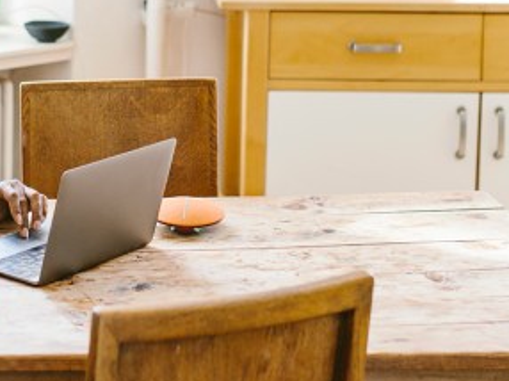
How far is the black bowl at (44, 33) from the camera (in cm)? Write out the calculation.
Edges: (24, 29), (70, 29)
Real size: about 12.6 cm
Size in the image = 70 - 24 = 46 px
Focal length: about 1570 px
Distance = focal length * real size / size in the image = 1570 * 12.6 / 46 = 430.0 cm
